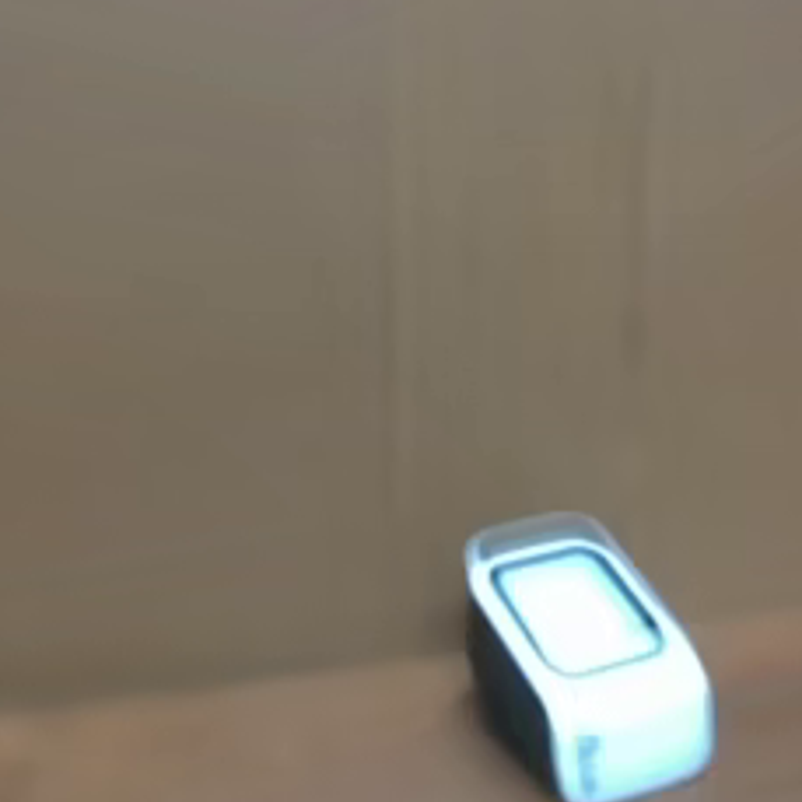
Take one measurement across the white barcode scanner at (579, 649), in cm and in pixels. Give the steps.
Physical span ≈ 15.8 cm
Edge pixels: (536, 519), (629, 798)
Span in pixels = √((629 - 536)² + (798 - 519)²) = 294 px
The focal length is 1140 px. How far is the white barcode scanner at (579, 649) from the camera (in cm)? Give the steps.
Distance from the camera = focal length × physical span / span in pixels = 1140 × 15.8 / 294 = 61.3 cm
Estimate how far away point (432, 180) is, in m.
0.611
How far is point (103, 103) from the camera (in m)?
0.575
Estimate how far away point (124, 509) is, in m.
0.661
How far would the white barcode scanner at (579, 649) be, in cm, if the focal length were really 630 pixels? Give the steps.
Distance from the camera = focal length × physical span / span in pixels = 630 × 15.8 / 294 = 33.9 cm
